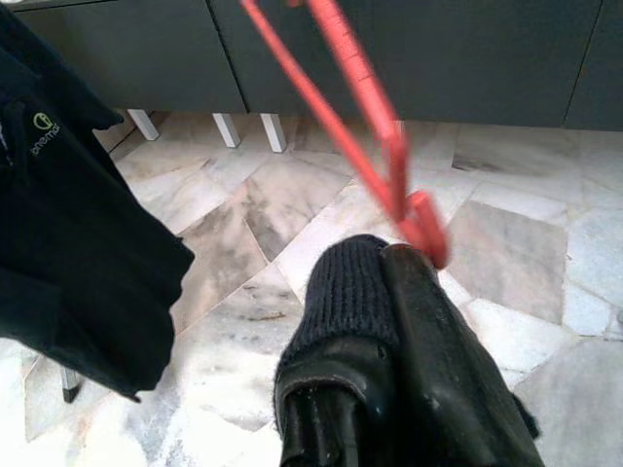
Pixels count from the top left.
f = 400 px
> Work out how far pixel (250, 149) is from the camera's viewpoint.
about 138.4cm
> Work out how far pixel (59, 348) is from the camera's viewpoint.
about 61.2cm
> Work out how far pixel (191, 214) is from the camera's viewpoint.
about 121.7cm
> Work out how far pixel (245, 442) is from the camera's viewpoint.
about 74.5cm
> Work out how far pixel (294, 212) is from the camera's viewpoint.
about 112.7cm
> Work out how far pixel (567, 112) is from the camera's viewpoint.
about 76.1cm
